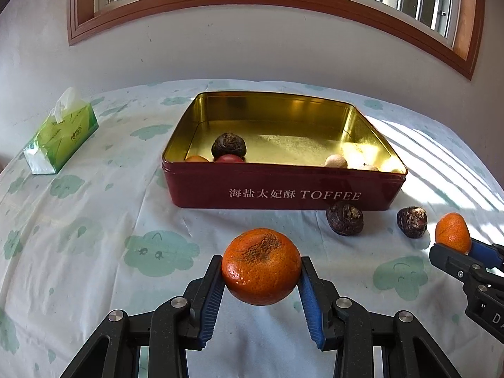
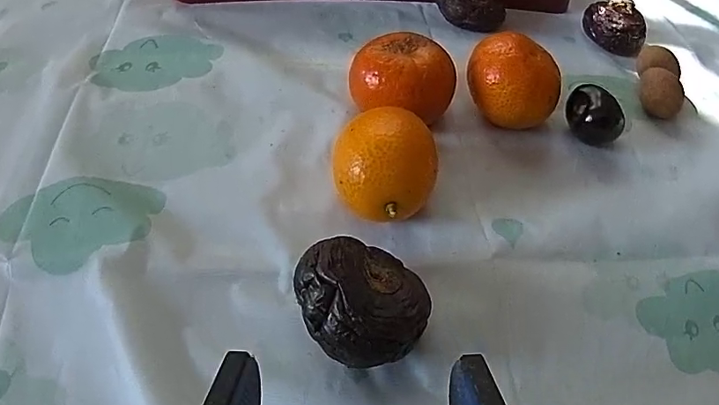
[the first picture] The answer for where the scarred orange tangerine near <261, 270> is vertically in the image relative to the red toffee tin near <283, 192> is down.
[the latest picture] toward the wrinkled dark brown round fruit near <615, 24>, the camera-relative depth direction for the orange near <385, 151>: farther
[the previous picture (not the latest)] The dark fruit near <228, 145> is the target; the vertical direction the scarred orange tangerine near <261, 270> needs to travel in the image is up.
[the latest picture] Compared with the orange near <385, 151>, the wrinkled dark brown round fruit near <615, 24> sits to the right in the photo.
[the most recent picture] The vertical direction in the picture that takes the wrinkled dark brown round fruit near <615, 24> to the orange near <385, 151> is down.
